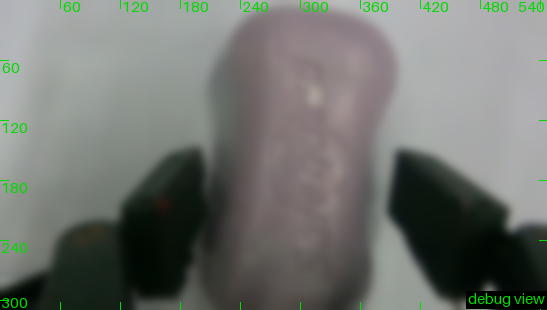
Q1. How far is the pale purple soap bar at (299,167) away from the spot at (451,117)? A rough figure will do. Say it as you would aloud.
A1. Eight centimetres

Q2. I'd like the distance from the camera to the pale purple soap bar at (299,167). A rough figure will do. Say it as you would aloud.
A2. Eight centimetres

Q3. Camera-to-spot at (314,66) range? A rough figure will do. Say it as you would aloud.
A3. Eight centimetres

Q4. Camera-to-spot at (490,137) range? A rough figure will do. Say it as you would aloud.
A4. Twelve centimetres

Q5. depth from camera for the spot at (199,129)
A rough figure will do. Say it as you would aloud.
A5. Eleven centimetres

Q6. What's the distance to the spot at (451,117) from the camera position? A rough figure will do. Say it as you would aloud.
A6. Twelve centimetres

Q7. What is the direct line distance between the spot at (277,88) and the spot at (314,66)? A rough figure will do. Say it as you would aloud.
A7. One centimetre

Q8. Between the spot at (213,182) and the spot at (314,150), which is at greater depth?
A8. The spot at (213,182)

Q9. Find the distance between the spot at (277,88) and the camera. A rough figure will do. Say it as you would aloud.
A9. Eight centimetres

